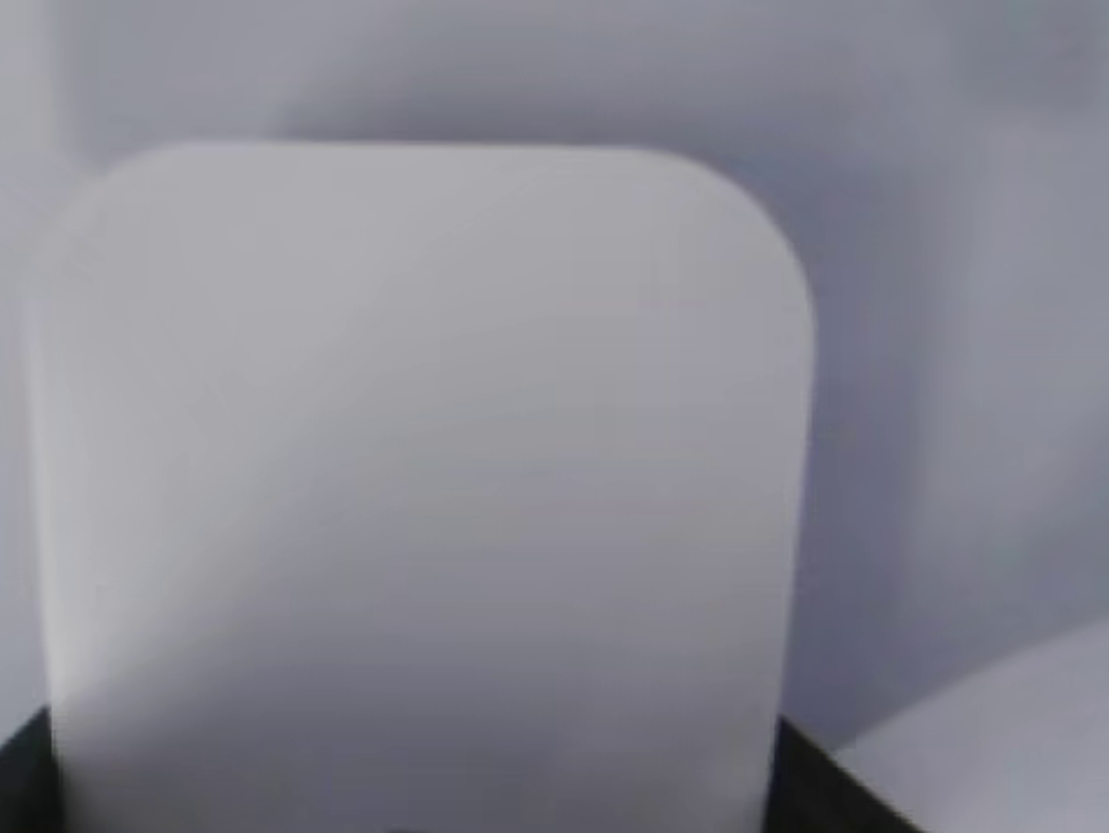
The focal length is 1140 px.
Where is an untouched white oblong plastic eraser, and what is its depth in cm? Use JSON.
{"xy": [419, 438], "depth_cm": 8.7}
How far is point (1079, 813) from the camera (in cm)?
12.6
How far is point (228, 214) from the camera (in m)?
0.08
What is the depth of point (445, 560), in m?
0.09
